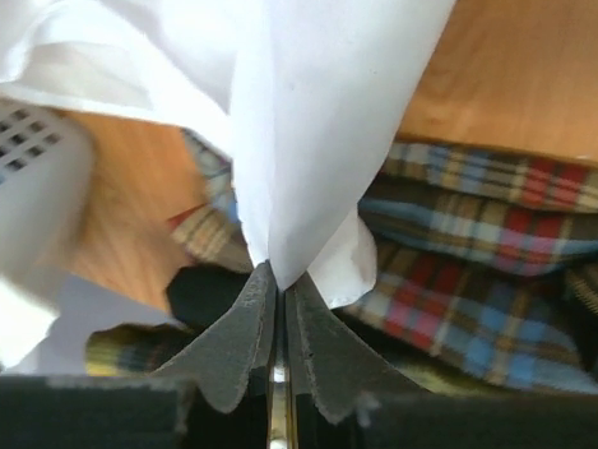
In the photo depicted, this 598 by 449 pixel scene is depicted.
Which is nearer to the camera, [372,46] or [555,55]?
[372,46]

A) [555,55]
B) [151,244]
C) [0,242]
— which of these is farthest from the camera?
[151,244]

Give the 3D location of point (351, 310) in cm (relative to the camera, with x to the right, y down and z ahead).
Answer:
(1.8, 2.9, 19.0)

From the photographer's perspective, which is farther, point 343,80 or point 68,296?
point 68,296

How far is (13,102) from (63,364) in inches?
11.49

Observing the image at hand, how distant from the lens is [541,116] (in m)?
0.17

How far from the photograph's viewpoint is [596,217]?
0.18 metres

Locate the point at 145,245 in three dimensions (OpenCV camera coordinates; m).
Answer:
(-0.106, 0.014, 0.379)

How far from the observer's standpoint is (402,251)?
0.661 ft

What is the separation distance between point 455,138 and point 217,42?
93 millimetres

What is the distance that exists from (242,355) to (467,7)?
4.93 inches

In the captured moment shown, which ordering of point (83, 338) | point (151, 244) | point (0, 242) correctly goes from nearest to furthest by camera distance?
point (0, 242)
point (151, 244)
point (83, 338)

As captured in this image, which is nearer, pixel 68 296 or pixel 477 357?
pixel 477 357

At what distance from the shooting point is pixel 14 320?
223mm

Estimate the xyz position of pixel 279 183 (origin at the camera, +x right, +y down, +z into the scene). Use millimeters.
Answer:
(-4, -10, 127)

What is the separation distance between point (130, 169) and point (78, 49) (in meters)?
0.08

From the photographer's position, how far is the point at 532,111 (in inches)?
6.85

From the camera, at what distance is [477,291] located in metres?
0.19

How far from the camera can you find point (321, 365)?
81mm

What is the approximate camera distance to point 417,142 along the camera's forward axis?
204mm

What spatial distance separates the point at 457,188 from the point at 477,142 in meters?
0.02

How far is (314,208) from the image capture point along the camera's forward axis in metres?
0.13

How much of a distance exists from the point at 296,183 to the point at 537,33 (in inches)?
3.38
